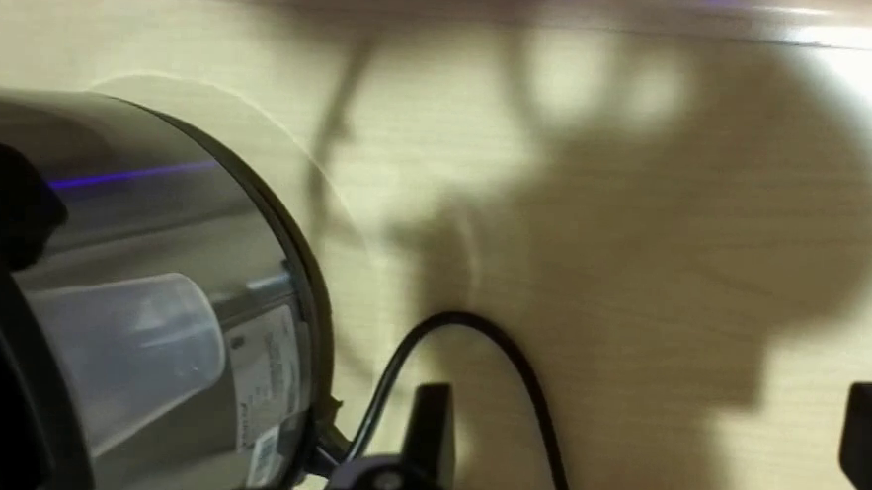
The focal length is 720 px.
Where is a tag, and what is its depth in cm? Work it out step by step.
Pixel: (262, 338)
Opposite edges: (259, 316), (270, 428)
Apparent size = √((270 - 259)² + (428 - 316)²) = 113 px
Real size ≈ 5.7 cm
Depth = focal length · real size / apparent size = 720 · 5.7 / 113 = 36.3 cm
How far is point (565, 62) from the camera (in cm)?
36.3
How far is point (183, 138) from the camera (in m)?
0.369
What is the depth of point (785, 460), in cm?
38.5
